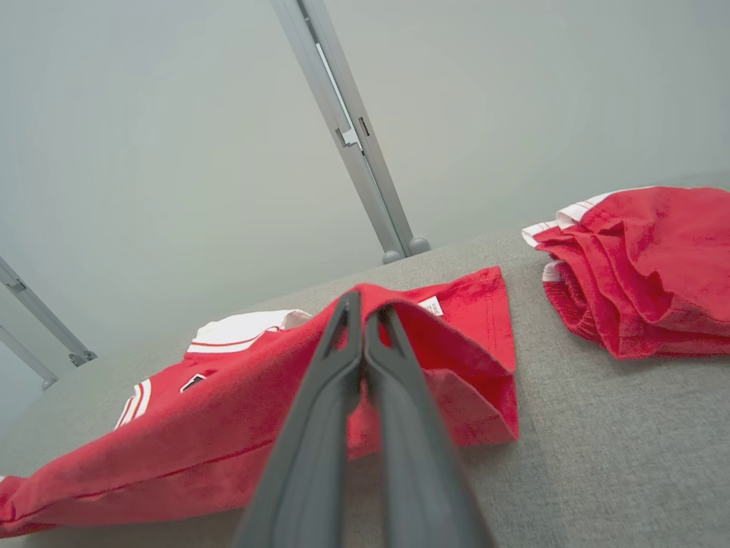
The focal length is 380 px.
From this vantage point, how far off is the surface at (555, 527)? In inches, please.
6.6 inches
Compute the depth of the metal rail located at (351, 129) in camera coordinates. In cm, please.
66.0 centimetres
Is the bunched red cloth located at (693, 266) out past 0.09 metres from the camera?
yes
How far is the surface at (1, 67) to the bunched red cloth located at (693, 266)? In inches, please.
41.5 inches
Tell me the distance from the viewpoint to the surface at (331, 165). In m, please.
0.689 metres
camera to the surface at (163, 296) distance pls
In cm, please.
89.0 centimetres
